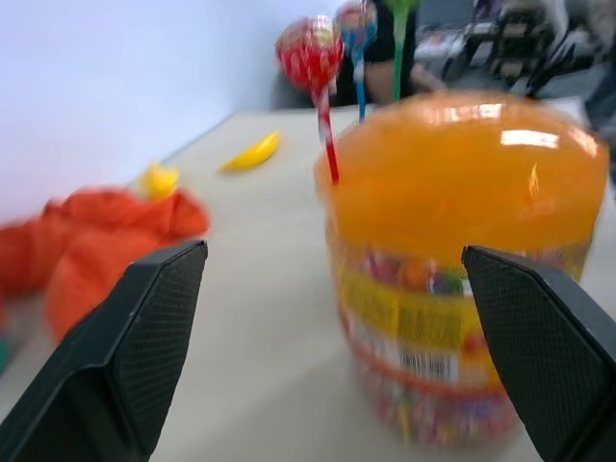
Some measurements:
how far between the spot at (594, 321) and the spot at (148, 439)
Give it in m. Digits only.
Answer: 0.080
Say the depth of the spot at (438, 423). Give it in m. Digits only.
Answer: 0.212
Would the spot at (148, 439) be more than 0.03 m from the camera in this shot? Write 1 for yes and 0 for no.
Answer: 1
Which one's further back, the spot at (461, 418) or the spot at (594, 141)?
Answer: spot at (461, 418)
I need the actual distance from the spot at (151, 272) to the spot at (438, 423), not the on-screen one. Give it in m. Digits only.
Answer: 0.200
